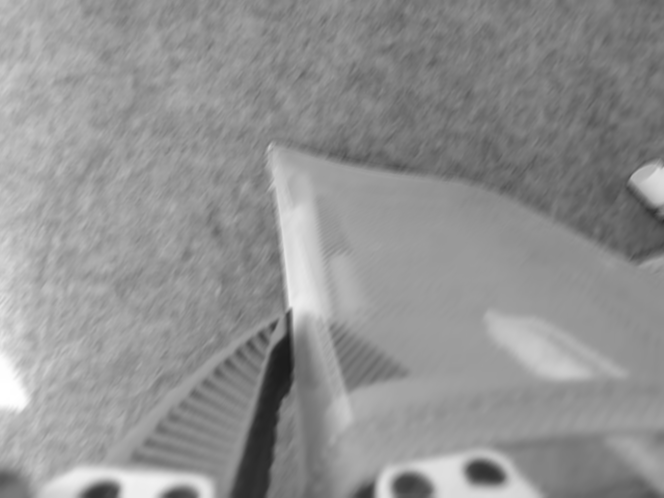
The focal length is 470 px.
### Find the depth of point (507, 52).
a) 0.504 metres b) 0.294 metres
b)

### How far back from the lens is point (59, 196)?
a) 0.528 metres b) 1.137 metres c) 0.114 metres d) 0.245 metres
d)

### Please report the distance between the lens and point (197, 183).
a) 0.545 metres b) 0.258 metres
b)

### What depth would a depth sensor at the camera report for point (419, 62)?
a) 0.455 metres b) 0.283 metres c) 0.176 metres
b)

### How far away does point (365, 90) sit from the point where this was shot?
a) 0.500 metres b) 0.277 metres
b)

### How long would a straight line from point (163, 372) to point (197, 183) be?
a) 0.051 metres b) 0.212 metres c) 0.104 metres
c)

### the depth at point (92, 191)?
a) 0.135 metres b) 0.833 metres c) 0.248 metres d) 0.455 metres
c)

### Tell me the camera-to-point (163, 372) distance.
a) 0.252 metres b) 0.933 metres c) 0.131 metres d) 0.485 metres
a)

